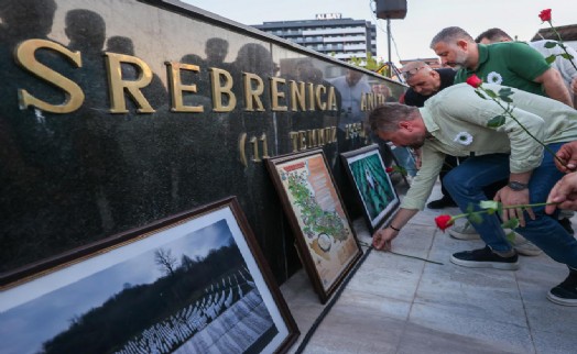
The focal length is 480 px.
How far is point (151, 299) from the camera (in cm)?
127.5
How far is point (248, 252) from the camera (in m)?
1.574
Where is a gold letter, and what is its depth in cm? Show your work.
Location: (49, 76)
Edges: (26, 41), (69, 112)
Apparent span = sqrt((69 - 26)^2 + (112 - 41)^2) = 83 px
Actual span ≈ 20.1 cm
Depth = focal length * actual span / apparent span = 480 * 20.1 / 83 = 116.2 cm
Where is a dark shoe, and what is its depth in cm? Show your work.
Location: (485, 260)
Edges: (450, 257), (518, 263)
Apparent span = sqrt((518 - 450)^2 + (263 - 257)^2) = 68 px
Actual span ≈ 29.2 cm
Depth = focal length * actual span / apparent span = 480 * 29.2 / 68 = 206.1 cm
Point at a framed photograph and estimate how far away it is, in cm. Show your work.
Location: (316, 218)
Edges: (294, 154), (338, 285)
Apparent span = sqrt((338 - 294)^2 + (285 - 154)^2) = 138 px
Actual span ≈ 57.2 cm
Depth = focal length * actual span / apparent span = 480 * 57.2 / 138 = 199.0 cm
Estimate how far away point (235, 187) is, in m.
1.700
